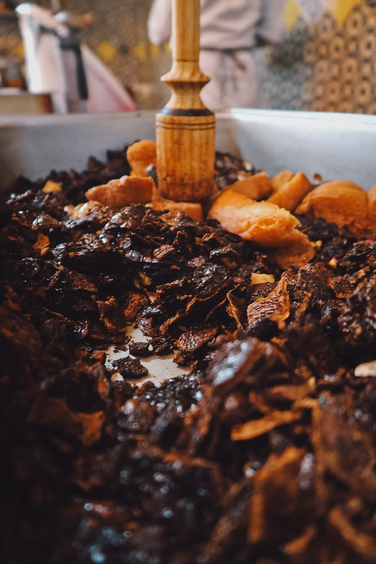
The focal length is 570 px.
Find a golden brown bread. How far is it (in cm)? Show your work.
Location: (255, 220)
Edges: (213, 204), (296, 236)
Apparent span = √((296 - 213)² + (236 - 204)²) = 89 px
True span ≈ 7.5 cm
Distance = focal length × true span / apparent span = 570 × 7.5 / 89 = 48.0 cm
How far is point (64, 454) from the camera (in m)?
0.33
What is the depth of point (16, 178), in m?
0.66
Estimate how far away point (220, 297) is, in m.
0.43
